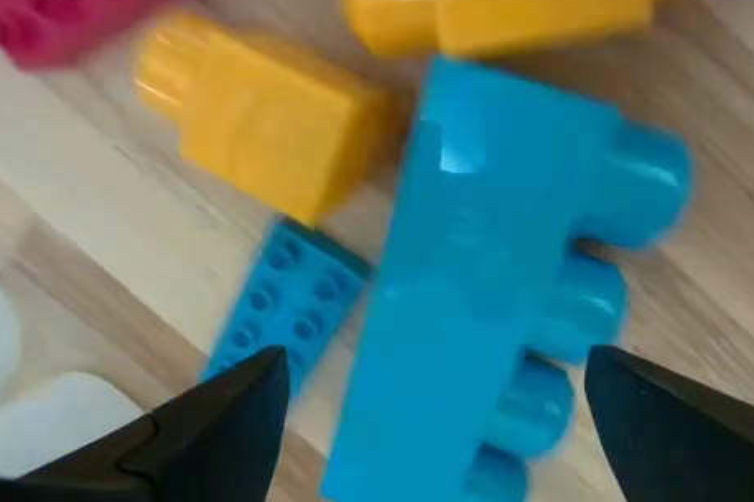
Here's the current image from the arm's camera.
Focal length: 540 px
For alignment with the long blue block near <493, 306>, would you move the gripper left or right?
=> right
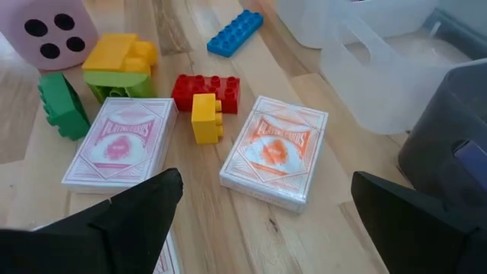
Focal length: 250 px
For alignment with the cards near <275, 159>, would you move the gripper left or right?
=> right
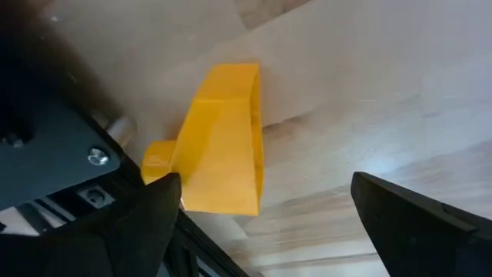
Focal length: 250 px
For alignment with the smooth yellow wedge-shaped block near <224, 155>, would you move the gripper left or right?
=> left
